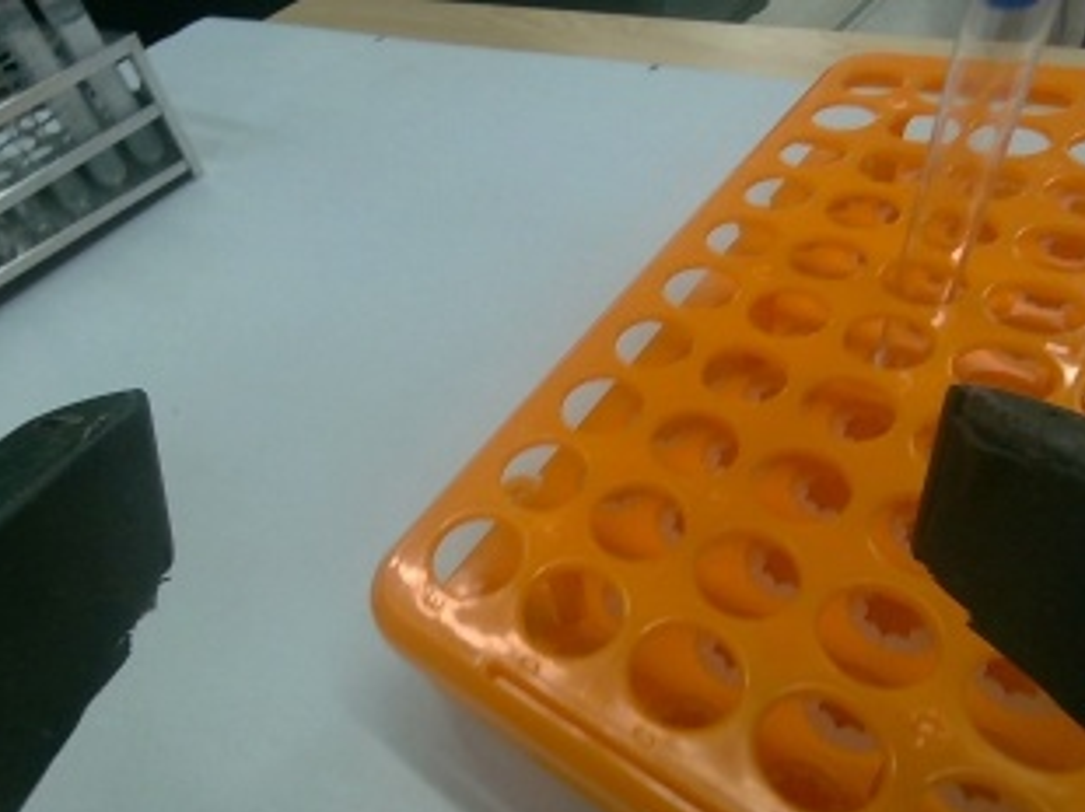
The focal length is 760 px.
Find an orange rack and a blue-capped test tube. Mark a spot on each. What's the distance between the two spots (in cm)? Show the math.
Orange rack: at (652, 586), depth ≈ 13.6 cm
Blue-capped test tube: at (932, 243), depth ≈ 17.1 cm
Gap in the image plane ≈ 9.9 cm
Depth gap = 17.1 − 13.6 = 3.5 cm
Straight-line distance = √(gap in the image plane² + depth gap²) = √(9.9² + 3.5²) = 10.5 cm
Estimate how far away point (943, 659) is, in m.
0.118
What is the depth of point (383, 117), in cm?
40.6
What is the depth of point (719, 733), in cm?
11.7
